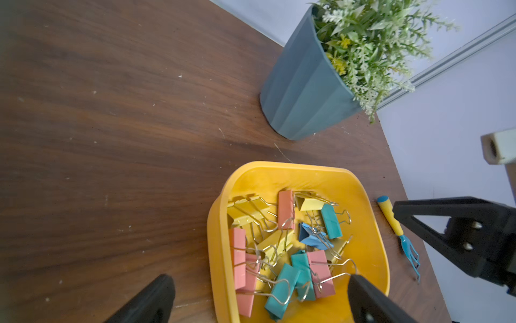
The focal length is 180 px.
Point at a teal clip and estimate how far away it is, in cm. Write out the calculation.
Position in the image: (282, 290)
Endpoints: (272, 288), (290, 296)
Apparent size = sqrt((290 - 272)^2 + (296 - 288)^2) = 20 px
Actual size ≈ 2.1 cm
Distance from the camera = focal length * actual size / apparent size = 180 * 2.1 / 20 = 18.9 cm
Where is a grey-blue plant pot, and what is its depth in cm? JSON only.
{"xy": [307, 101], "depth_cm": 22.9}
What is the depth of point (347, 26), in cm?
17.4
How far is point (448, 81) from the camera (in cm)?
54.2
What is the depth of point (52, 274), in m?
0.123
